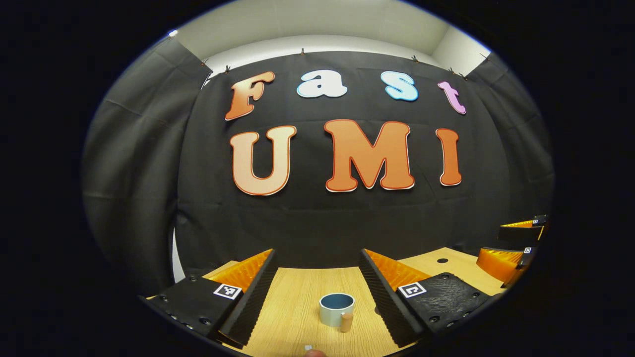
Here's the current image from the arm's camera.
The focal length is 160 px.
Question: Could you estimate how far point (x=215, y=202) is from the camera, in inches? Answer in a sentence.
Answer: Relative to the camera, point (x=215, y=202) sits at a depth of 26 inches.

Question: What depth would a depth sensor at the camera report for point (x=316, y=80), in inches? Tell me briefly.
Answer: The distance from the camera to point (x=316, y=80) is 25 inches.

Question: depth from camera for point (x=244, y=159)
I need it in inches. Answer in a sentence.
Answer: From the viewpoint of this photo, point (x=244, y=159) is 25 inches away.

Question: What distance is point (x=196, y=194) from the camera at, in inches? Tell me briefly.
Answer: Along the camera's viewing axis, point (x=196, y=194) is 24 inches out.

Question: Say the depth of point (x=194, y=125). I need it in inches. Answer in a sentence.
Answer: As far as I can tell, point (x=194, y=125) is 24 inches from the camera.

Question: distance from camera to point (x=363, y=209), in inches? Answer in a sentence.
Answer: The distance from the camera to point (x=363, y=209) comes out to 24 inches.

